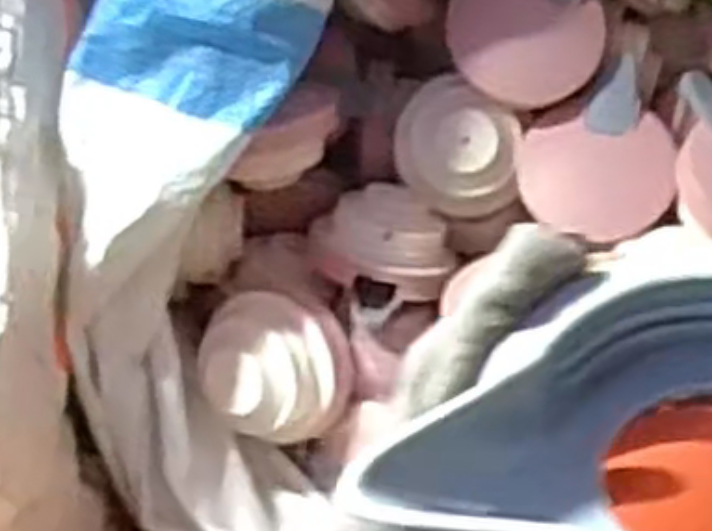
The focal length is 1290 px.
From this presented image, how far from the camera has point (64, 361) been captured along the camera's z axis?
625mm

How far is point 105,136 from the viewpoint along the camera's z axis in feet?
2.095

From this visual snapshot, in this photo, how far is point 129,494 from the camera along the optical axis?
651mm

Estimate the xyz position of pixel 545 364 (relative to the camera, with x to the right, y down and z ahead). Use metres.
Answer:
(0.037, 0.020, 0.251)

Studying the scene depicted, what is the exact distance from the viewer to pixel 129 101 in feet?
2.104

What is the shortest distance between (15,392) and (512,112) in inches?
12.68

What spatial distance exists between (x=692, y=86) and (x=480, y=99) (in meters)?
0.117

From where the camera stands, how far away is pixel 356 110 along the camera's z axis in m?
0.768

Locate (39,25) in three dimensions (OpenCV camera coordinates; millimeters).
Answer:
(-159, -122, 672)

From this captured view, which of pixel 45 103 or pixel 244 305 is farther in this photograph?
pixel 244 305

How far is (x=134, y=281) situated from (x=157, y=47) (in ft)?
0.378

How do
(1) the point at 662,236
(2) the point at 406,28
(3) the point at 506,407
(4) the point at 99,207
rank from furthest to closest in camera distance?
1. (2) the point at 406,28
2. (1) the point at 662,236
3. (4) the point at 99,207
4. (3) the point at 506,407

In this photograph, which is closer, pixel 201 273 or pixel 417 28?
pixel 201 273

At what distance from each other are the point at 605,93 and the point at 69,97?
288 mm

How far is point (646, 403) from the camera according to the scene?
0.255m

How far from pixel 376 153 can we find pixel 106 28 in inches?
7.62

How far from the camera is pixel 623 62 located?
71.9cm

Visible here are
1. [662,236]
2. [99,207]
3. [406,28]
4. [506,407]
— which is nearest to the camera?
[506,407]

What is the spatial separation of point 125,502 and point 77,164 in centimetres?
16.7

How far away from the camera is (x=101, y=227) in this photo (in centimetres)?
62.1

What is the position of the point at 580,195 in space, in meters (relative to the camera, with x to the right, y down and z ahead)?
(0.125, -0.039, 0.711)

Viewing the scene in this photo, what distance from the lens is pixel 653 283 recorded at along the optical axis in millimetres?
254
